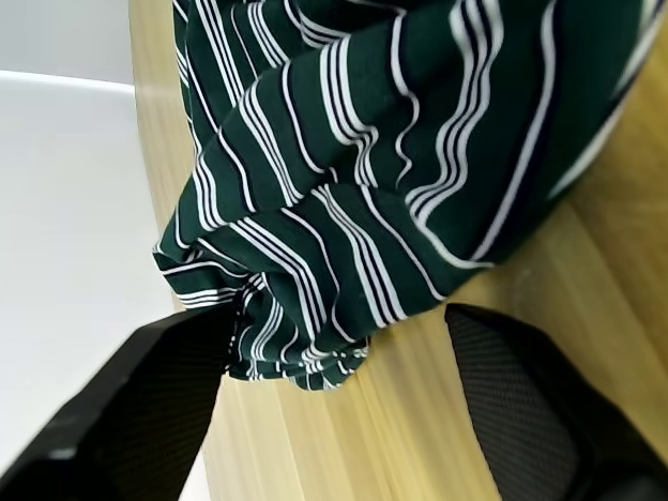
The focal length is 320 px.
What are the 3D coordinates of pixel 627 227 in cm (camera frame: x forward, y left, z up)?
(7.0, -6.3, 0.5)

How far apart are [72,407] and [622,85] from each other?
0.379ft

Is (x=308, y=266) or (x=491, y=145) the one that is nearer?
(x=491, y=145)

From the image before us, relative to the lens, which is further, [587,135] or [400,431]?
[400,431]

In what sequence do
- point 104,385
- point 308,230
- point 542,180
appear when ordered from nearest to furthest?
point 104,385 → point 542,180 → point 308,230

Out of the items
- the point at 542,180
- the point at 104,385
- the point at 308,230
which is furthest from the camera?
the point at 308,230

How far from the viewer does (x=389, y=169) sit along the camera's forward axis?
98mm

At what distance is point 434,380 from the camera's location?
0.114m

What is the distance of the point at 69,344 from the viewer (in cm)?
53.8

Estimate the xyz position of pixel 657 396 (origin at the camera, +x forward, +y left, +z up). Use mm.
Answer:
(66, -69, -31)

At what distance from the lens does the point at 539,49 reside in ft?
0.234

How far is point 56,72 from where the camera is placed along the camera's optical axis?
0.756 metres

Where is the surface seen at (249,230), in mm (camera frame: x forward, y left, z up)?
(133, 34, 8)

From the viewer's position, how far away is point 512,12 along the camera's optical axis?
7.3 centimetres

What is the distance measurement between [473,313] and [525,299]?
1.5 cm

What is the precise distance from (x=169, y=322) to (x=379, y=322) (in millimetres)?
65

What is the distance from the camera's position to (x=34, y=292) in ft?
1.808

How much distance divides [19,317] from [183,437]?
2.194 ft

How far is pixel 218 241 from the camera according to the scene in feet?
0.468

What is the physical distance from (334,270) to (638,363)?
0.086 m

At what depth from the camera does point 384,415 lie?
0.456ft

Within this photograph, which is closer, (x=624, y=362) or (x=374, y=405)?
(x=624, y=362)

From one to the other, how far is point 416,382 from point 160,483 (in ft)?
0.296
